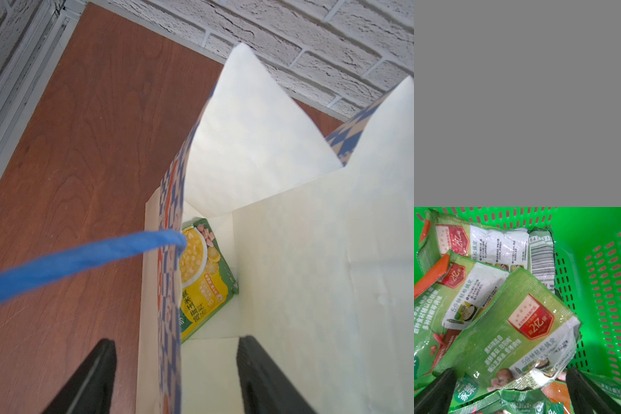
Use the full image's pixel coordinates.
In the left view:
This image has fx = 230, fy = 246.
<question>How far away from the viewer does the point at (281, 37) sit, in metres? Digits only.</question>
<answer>0.459</answer>
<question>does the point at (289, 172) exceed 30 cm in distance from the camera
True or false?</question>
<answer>False</answer>
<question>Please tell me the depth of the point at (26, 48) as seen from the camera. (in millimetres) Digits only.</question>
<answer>365</answer>
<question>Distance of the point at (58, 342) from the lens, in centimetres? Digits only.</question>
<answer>26.5</answer>
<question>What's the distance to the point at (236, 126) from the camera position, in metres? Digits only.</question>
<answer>0.129</answer>
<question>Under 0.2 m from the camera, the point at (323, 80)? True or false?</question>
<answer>False</answer>
